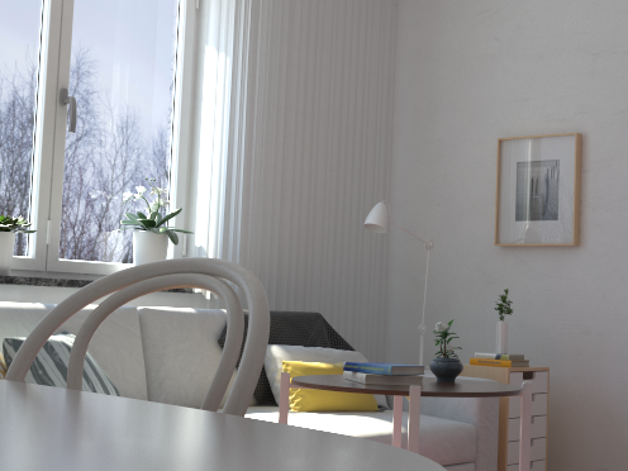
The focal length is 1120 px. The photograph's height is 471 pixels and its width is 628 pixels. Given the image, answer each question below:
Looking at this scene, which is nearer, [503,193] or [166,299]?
[166,299]

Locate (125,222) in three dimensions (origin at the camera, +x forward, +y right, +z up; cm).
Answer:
(481, -80, 6)

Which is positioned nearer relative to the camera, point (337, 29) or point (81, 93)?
point (81, 93)

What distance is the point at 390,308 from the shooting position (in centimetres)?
584

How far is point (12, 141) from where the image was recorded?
448 cm

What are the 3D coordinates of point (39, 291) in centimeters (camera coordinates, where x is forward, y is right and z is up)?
(426, -103, -21)

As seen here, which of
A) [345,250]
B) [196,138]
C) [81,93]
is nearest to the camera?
[81,93]

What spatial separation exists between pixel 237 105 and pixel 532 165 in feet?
4.72

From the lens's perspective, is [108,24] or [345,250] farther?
[345,250]

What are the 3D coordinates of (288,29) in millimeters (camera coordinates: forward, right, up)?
(5182, -119, 951)

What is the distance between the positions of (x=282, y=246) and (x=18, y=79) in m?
1.41

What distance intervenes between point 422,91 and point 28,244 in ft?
7.45

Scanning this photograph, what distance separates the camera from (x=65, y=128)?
462 centimetres

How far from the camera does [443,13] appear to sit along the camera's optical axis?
18.9 ft

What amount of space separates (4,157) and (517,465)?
8.04 ft

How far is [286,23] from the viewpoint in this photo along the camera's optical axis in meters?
5.19

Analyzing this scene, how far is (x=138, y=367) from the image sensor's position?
4.11m

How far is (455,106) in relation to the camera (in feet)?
18.6

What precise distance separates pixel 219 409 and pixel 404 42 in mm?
2467

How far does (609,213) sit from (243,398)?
4.21 metres

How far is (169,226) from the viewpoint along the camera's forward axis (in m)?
5.08

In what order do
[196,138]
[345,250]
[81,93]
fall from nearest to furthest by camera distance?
[81,93], [196,138], [345,250]

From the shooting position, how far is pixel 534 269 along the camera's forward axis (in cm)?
529
